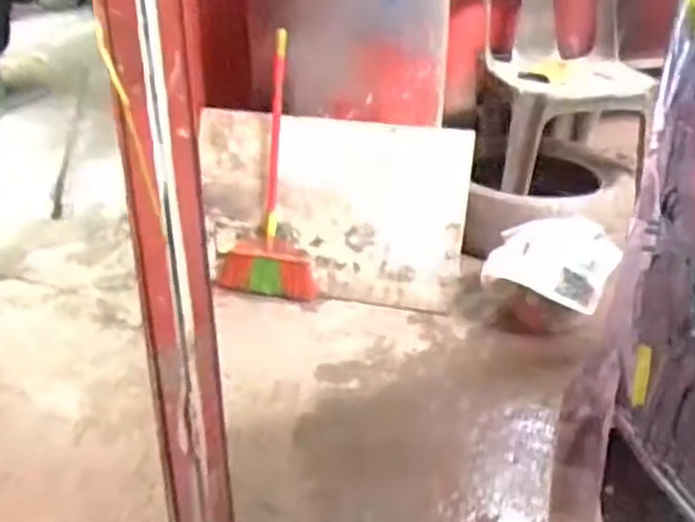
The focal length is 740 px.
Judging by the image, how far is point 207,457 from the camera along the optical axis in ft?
2.792

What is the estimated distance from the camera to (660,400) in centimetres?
68.7

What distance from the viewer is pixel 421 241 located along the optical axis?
5.649 feet

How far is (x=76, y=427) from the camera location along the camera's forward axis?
4.670 ft

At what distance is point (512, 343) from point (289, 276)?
556 mm

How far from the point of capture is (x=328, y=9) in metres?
1.778

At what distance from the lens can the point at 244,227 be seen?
1.916 meters

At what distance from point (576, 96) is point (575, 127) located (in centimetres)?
52.1

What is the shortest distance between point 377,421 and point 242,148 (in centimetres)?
84.3

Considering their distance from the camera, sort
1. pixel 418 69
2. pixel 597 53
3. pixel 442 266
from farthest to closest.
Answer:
pixel 597 53 > pixel 418 69 > pixel 442 266

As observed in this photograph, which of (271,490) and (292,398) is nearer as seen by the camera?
(271,490)

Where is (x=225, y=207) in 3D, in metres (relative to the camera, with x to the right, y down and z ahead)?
(-0.308, -0.136, 1.884)

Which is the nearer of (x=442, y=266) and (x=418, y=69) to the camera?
(x=442, y=266)

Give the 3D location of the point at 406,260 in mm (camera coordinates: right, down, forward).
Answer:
(138, -1, 1737)

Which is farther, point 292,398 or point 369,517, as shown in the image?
point 292,398

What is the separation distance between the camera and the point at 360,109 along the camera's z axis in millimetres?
1780

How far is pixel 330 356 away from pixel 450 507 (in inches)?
19.68

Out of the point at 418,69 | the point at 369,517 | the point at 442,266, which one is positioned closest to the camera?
the point at 369,517

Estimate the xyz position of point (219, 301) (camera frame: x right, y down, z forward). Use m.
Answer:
(-0.304, 0.096, 1.771)

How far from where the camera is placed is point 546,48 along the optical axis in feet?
7.298

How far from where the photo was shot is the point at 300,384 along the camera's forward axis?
1.485 meters

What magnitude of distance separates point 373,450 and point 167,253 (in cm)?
69.4

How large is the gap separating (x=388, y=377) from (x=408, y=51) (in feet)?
2.769
